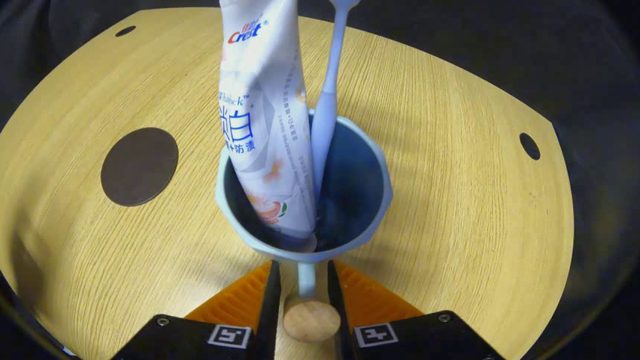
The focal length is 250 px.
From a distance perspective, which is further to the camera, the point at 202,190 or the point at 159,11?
the point at 159,11

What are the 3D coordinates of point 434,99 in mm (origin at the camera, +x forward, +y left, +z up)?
(297, -165, 124)

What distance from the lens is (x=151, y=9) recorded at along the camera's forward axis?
35.0 centimetres

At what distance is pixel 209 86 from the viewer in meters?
0.264

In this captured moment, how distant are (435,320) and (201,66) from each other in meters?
0.388

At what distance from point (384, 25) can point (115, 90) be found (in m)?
0.464

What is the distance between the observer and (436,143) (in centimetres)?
26.2

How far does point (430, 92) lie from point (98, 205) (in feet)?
1.502

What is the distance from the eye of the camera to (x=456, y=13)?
0.226 m

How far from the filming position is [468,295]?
0.187 meters

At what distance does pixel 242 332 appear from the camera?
67mm

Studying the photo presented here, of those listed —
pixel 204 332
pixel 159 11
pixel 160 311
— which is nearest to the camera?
pixel 204 332

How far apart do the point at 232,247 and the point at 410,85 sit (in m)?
0.319

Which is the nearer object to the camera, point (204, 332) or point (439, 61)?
point (204, 332)

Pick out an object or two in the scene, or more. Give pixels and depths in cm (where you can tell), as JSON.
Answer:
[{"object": "cup", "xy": [342, 200]}, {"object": "coaster", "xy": [139, 165], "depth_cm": 20.6}, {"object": "counter", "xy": [453, 185], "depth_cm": 24.0}, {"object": "toothbrush", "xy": [331, 95]}, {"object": "toothpaste", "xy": [260, 111]}]

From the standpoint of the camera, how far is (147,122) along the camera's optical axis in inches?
9.14

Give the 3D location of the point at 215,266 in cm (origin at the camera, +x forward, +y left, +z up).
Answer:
(17.8, 8.6, -8.4)

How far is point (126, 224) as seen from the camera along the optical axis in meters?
0.178
